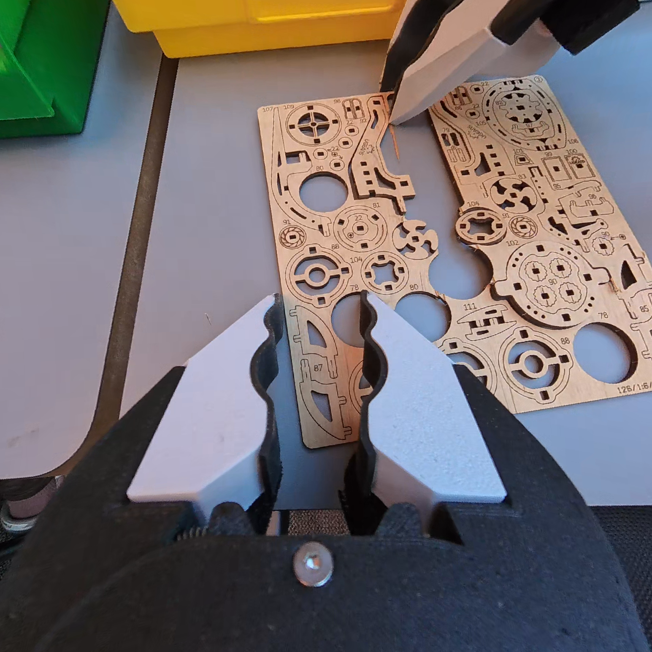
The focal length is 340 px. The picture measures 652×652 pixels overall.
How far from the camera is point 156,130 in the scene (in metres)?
0.202

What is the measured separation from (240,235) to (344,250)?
53 millimetres

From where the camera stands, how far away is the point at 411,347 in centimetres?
10.0

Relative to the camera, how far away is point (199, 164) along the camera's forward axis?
18.3 cm

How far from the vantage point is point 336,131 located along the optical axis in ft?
0.607

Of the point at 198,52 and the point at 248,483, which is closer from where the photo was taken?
the point at 248,483

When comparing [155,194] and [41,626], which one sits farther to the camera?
[155,194]

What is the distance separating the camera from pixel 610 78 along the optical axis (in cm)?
20.1

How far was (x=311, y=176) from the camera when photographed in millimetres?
177

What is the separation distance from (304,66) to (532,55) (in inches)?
4.81

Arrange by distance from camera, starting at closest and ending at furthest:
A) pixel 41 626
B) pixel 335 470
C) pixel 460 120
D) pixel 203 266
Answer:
pixel 41 626 → pixel 335 470 → pixel 203 266 → pixel 460 120

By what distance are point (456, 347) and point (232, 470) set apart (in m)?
0.112

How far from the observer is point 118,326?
0.528 ft

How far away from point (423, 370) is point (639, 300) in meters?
0.133

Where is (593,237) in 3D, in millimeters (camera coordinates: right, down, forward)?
(127, -42, 163)

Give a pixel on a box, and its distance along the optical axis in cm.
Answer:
[6,31], 14.3 cm

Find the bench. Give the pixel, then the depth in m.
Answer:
(204, 185), 0.180 m

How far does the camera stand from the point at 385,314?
0.382 ft

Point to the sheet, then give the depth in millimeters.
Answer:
(503,258), 158 millimeters

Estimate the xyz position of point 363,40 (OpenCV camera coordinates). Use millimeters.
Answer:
(23, -176, 211)
